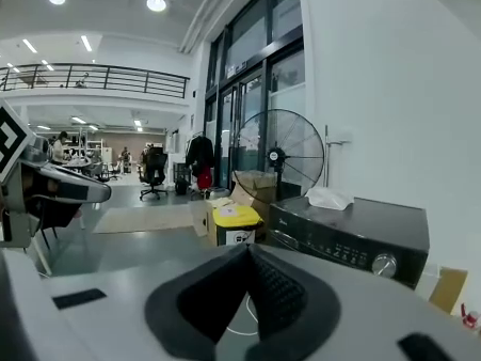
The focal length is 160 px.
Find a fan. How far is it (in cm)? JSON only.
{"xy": [279, 165], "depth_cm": 133.5}
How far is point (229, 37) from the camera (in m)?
3.674
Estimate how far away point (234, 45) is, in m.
3.478
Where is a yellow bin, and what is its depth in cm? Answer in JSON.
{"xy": [237, 223], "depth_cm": 122.4}
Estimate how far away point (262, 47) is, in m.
2.512
